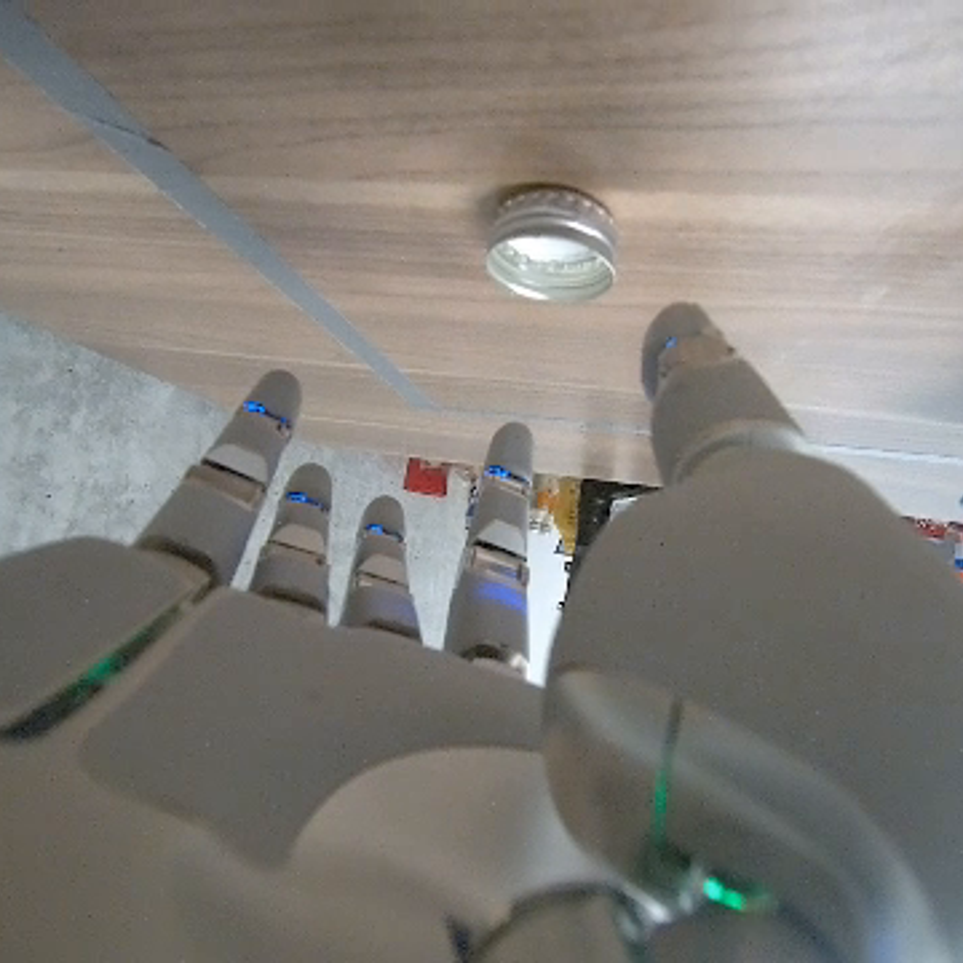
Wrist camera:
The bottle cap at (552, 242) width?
0.04 meters
